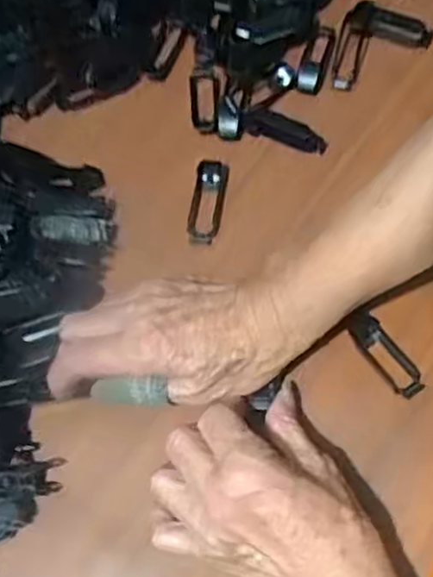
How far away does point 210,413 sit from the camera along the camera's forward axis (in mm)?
345

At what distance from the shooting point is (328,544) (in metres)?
0.301

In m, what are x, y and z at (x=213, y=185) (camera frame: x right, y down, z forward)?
(0.000, -0.064, 0.459)

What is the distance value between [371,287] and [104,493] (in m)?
0.193

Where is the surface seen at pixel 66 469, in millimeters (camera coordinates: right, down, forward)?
(-86, 106, 396)

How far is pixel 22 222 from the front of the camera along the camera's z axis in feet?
1.468

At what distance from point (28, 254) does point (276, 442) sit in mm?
193

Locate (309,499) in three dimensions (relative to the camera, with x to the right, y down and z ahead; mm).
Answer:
(44, 100, 310)

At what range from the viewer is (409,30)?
1.624 ft

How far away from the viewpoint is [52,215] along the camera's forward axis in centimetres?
45.1

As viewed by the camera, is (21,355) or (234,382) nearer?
(234,382)

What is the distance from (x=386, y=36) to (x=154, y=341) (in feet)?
0.946

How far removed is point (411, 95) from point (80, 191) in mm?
232

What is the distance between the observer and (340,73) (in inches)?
19.19

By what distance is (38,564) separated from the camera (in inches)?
14.75

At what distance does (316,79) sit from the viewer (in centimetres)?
48.8

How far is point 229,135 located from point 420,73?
0.456 ft

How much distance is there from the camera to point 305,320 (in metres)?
0.352

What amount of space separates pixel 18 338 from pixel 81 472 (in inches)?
3.45
